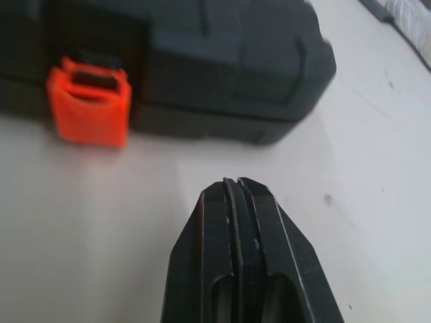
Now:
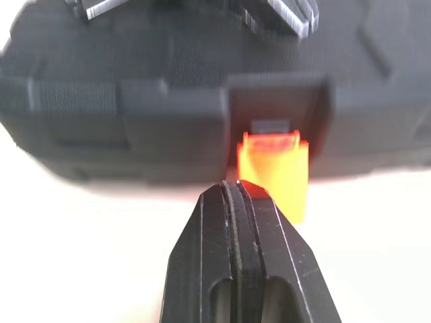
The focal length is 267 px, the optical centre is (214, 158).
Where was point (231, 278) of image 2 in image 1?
on the gripper
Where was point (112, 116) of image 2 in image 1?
out of view
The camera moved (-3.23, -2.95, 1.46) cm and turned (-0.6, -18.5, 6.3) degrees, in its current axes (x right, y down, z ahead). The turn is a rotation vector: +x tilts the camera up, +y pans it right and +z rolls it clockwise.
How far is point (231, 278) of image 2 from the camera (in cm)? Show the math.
Match in image 1: it moves with the camera, so can't triangulate
Estimated depth ≈ 5.4 cm
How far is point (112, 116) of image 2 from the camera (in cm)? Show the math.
Match in image 1: out of view, so can't triangulate
Estimated depth ≈ 9.9 cm
